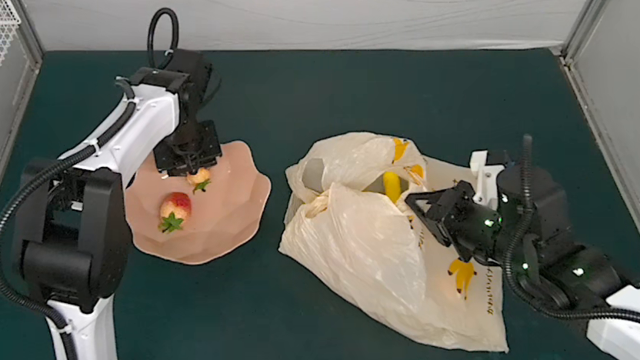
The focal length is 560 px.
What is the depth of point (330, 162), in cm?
93.2
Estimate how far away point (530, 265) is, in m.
0.61
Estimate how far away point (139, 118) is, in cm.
63.1
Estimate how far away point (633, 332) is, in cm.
51.7
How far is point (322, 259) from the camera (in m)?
0.82
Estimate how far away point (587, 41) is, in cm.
123.9
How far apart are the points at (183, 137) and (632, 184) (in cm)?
87.5
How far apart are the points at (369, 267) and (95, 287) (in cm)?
37.6
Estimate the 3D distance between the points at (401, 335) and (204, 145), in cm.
40.6
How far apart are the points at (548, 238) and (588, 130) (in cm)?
62.6
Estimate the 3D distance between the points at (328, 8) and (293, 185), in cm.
41.1
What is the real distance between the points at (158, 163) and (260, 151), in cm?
20.9
